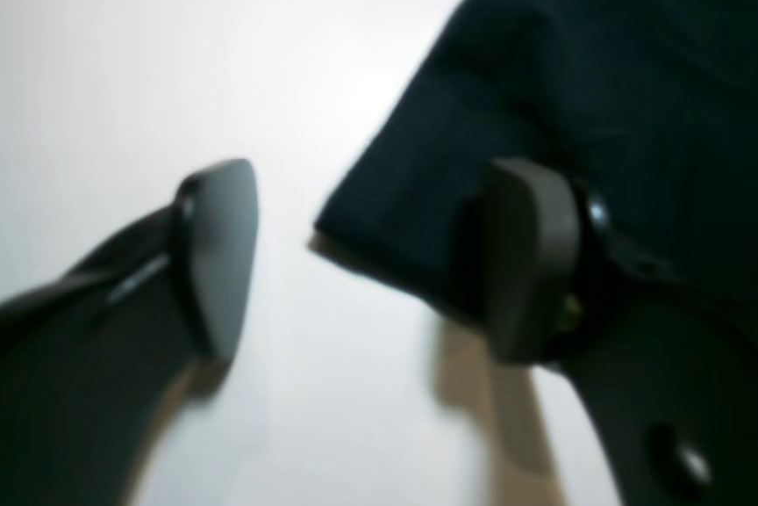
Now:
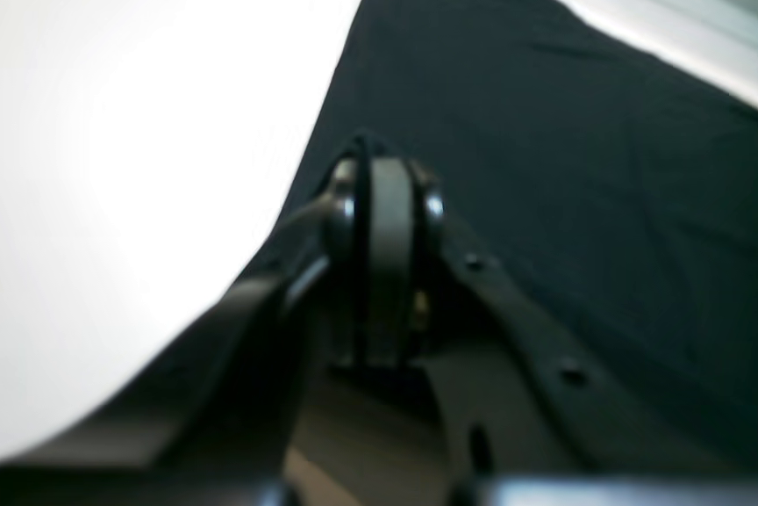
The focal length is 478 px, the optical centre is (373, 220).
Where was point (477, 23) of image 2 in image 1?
out of view
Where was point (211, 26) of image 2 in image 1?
out of view
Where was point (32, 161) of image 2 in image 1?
out of view
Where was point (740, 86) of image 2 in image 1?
out of view
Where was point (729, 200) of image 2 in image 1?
out of view
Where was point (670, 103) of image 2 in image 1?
out of view
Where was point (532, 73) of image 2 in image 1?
out of view
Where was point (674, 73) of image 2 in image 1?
out of view
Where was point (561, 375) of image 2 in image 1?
on the gripper
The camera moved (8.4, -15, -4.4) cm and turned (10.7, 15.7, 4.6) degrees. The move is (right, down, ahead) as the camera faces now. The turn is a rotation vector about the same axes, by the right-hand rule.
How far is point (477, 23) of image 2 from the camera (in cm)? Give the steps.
In image 1: out of view, so can't triangulate
Estimated depth: about 41.2 cm
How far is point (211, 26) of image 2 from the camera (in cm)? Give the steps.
In image 1: out of view, so can't triangulate
Estimated depth: about 33.9 cm
